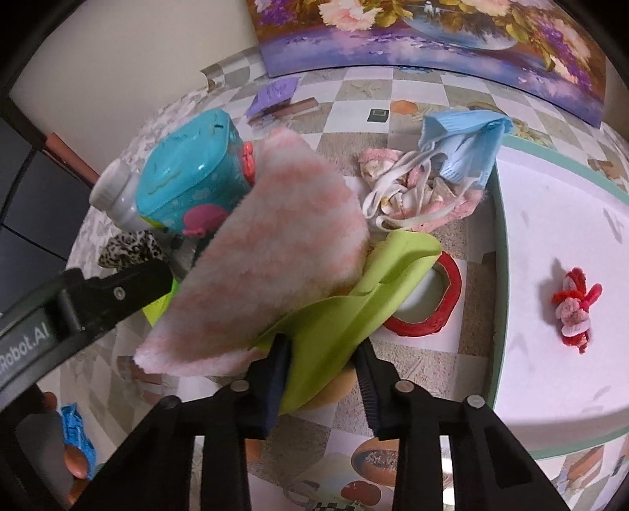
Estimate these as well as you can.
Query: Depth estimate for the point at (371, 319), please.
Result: Maybe 11 centimetres.
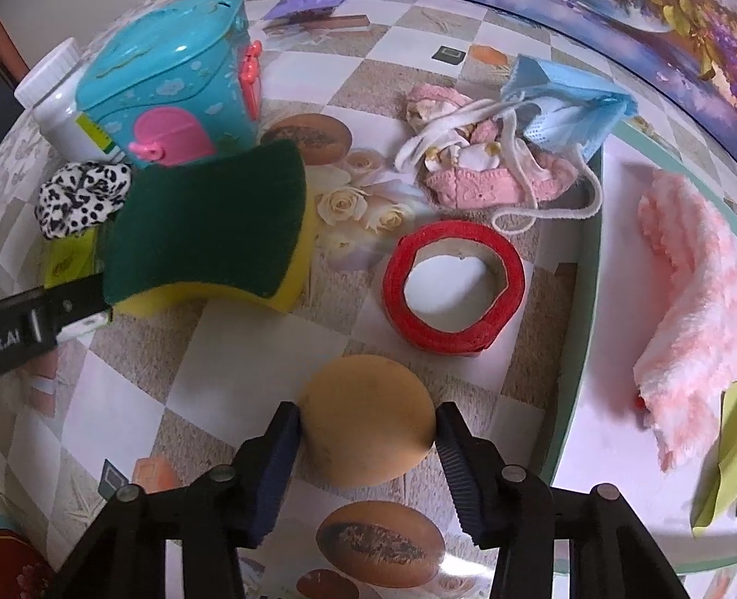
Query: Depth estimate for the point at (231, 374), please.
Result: Maybe 13 centimetres.
